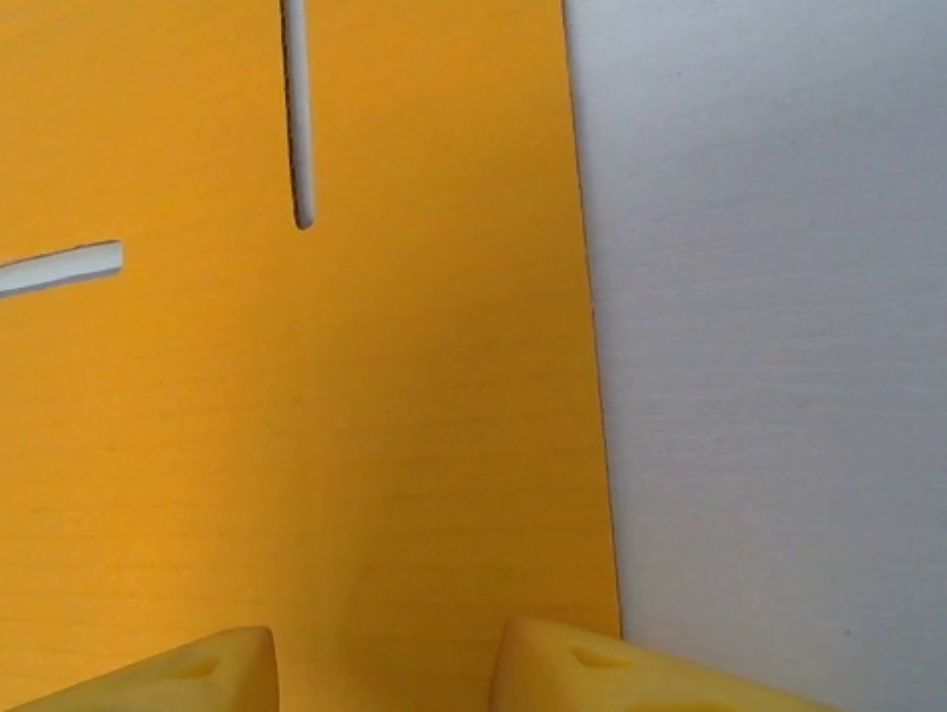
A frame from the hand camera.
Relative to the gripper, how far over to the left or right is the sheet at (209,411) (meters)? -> Left by 0.028 meters.
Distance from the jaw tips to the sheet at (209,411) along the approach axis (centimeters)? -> 3.1 centimeters.
